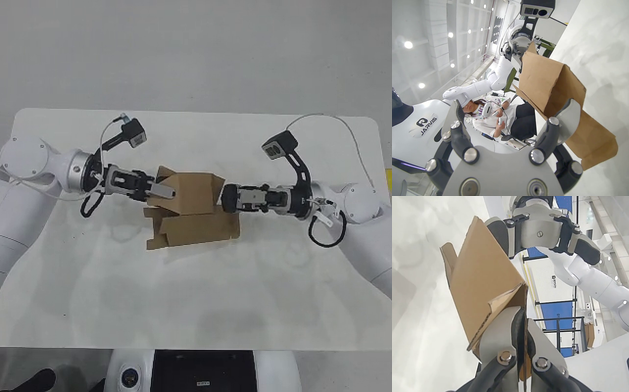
The picture puts the point at (417, 219) at a depth of 0.299 metres.
The estimated depth of the point at (472, 370) from the camera is 0.402 metres.
Measured from the camera, the farther of the point at (487, 378) and the point at (571, 310) is the point at (571, 310).
